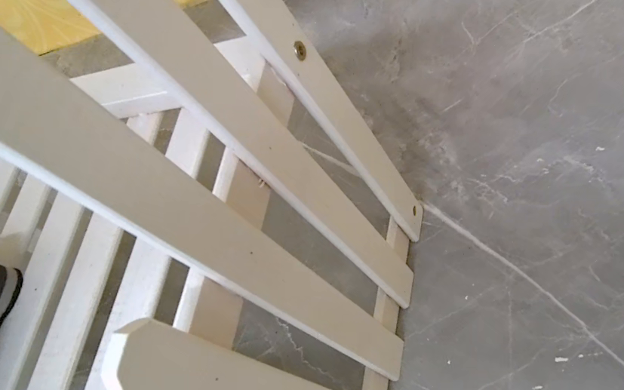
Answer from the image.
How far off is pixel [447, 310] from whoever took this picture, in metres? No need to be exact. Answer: Around 0.27 m.
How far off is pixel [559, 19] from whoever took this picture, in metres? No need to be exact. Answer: Around 0.33 m.
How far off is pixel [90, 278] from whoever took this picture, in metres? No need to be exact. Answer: Around 0.22 m.
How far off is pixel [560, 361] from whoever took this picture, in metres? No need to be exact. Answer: Around 0.23 m.
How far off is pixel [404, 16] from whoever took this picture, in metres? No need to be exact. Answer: Around 0.40 m.
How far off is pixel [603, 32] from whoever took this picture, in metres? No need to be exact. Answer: Around 0.30 m.
